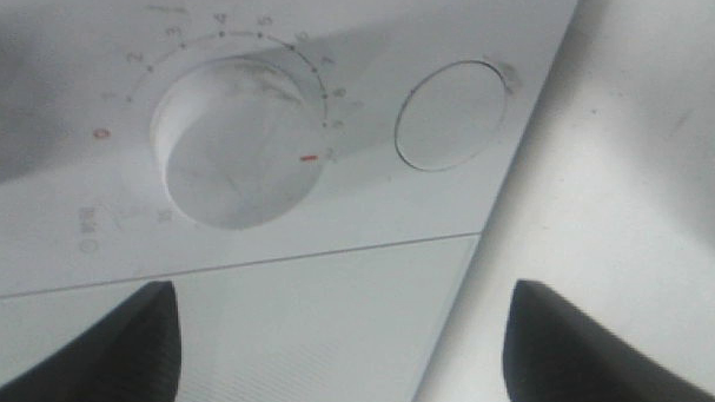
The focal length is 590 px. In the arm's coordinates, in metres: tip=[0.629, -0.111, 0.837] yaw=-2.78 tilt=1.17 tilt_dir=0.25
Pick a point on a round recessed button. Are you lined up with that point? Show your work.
Round recessed button: pixel (451, 113)
Where the gripper would land if lowered straight down: (660, 255)
Error right in the picture ≈ -0.037 m
Error up in the picture ≈ 0.035 m
Picture right, in the arm's axes = (cos(yaw), sin(yaw)) = (cos(-2.78), sin(-2.78)) = (-0.935, -0.354)
Picture up, in the arm's axes = (-sin(yaw), cos(yaw)) = (0.354, -0.935)
Move = error right · picture right + error up · picture up = -0.037 · (-0.935, -0.354) + 0.035 · (0.354, -0.935) = (0.047, -0.020) m
Target = tip + move = (0.629, -0.111) + (0.047, -0.020) = (0.676, -0.131) m
Distance to move = √(0.047² + (-0.020)²) = 0.051 m
Lined up (within 0.02 m)? 0.051 ≥ 0.02, so no
